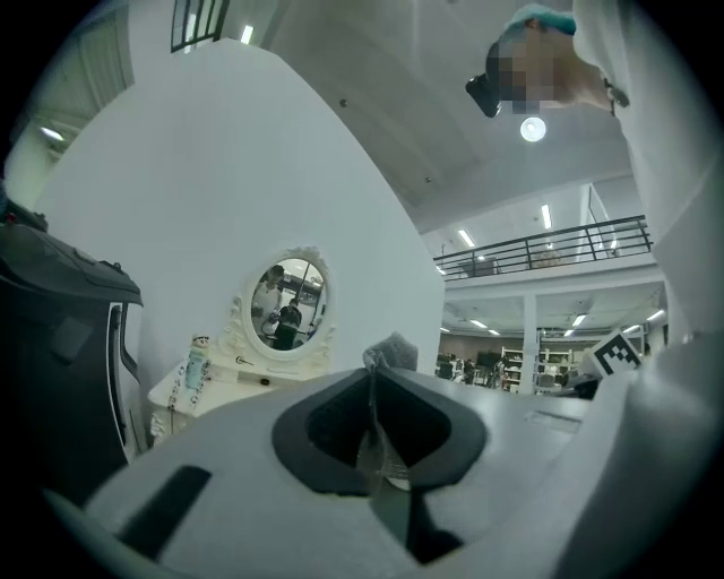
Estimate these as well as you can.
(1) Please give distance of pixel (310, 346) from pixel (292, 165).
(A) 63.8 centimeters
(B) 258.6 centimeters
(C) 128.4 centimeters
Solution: C
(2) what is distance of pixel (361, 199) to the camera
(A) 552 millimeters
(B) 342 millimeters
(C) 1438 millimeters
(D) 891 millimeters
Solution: C
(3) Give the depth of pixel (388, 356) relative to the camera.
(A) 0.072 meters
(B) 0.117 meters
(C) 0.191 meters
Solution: B
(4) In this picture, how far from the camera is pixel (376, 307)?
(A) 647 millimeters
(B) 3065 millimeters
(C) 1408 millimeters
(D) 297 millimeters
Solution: C
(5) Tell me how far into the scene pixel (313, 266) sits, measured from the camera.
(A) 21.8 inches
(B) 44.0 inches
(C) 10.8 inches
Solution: B
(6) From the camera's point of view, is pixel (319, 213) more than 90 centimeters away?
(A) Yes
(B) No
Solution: A
